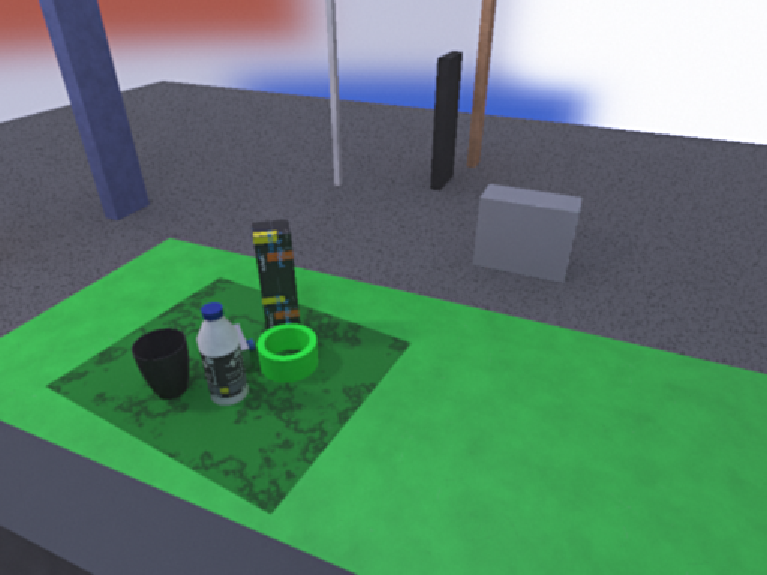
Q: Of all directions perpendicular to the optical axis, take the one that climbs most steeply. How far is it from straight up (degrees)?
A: 33
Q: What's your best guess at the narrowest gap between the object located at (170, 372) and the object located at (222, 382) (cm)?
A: 2.5
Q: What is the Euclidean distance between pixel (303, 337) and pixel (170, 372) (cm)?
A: 22.5
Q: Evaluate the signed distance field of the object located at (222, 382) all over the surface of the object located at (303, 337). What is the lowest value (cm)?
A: 3.3
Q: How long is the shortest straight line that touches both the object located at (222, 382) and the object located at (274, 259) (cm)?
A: 9.6
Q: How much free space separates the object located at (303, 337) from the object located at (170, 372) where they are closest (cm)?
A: 10.7
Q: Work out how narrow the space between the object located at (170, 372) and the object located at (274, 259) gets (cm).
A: 13.7
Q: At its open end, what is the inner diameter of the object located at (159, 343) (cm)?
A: 7.6
